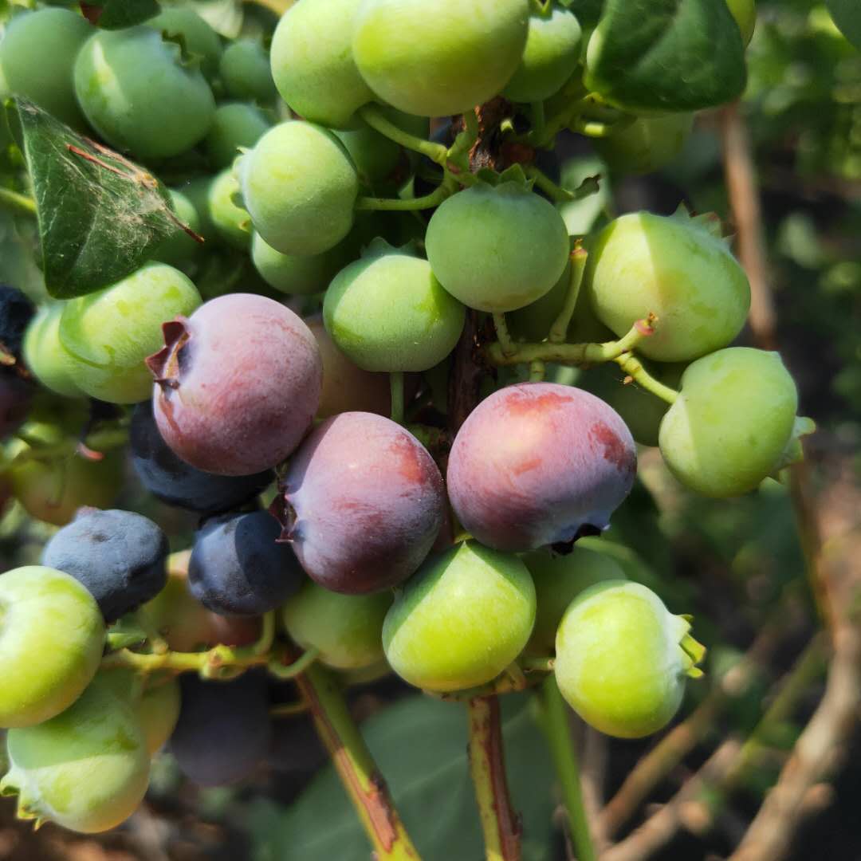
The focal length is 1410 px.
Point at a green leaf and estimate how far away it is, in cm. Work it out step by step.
Location: (88, 206)
Edge pixels: (25, 99), (127, 273)
Size in the image = √((127 - 25)² + (273 - 99)²) = 202 px
True size ≈ 1.7 cm
Depth = focal length · true size / size in the image = 1410 · 1.7 / 202 = 11.9 cm
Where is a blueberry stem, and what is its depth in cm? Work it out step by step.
Location: (569, 348)
Edge pixels: (488, 359), (652, 332)
Size in the image = √((652 - 488)² + (359 - 332)²) = 166 px
True size ≈ 1.4 cm
Depth = focal length · true size / size in the image = 1410 · 1.4 / 166 = 11.9 cm
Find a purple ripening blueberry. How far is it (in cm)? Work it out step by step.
Location: (540, 467)
Edge pixels: (450, 497), (631, 437)
Size in the image = √((631 - 450)² + (497 - 437)²) = 191 px
True size ≈ 1.5 cm
Depth = focal length · true size / size in the image = 1410 · 1.5 / 191 = 11.1 cm
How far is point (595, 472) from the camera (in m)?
0.113
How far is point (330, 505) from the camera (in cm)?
11.4
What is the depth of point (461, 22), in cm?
10.5
